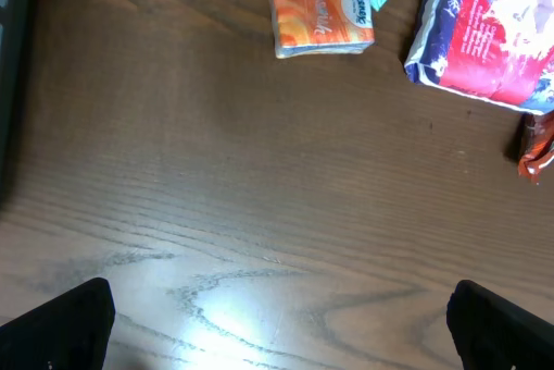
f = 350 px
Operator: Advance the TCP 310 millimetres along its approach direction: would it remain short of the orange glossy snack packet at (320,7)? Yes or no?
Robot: no
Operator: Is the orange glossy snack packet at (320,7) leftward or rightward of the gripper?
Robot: Right!
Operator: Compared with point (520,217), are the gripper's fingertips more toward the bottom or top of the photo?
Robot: Bottom
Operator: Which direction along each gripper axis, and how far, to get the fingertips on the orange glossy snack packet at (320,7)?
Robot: Right: 31 millimetres, then up: 69 millimetres, then forward: 213 millimetres
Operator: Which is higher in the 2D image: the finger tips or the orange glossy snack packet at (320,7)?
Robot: The orange glossy snack packet at (320,7)
